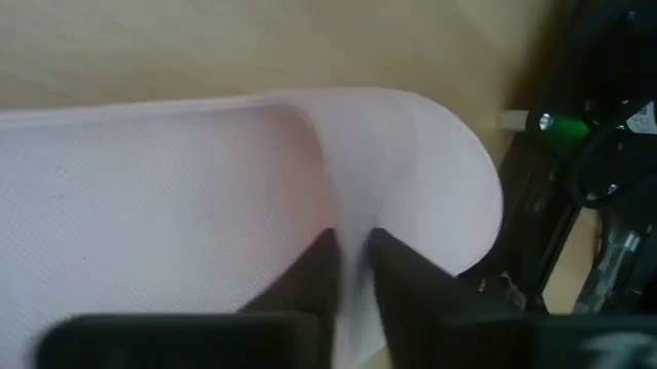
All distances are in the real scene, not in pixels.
- Tell me how far it is between pixel (267, 93) and pixel (152, 74).
- 1.8 inches.
- Which object, pixel (298, 107) or pixel (431, 88), has more distance to the camera?
- Pixel (431, 88).
- Let me know the depth of pixel (267, 93).
- 5.8 inches.
- From where the camera sits, does pixel (63, 168) lie nearer than pixel (416, 283)? (yes/no)
- No.
- Based on this photo, what's the distance between pixel (431, 88) and pixel (416, 283)?
- 5.9 inches.
- How far is pixel (152, 74) from where the picture was taken?
- 5.0 inches.
